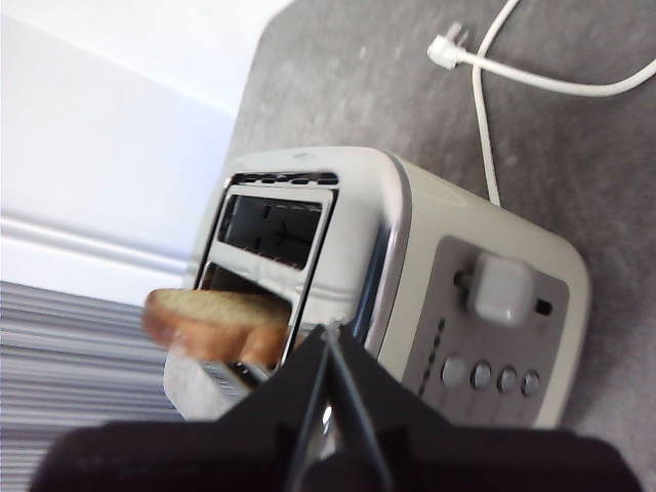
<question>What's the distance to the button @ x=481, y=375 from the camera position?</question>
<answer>9.0 inches.</answer>
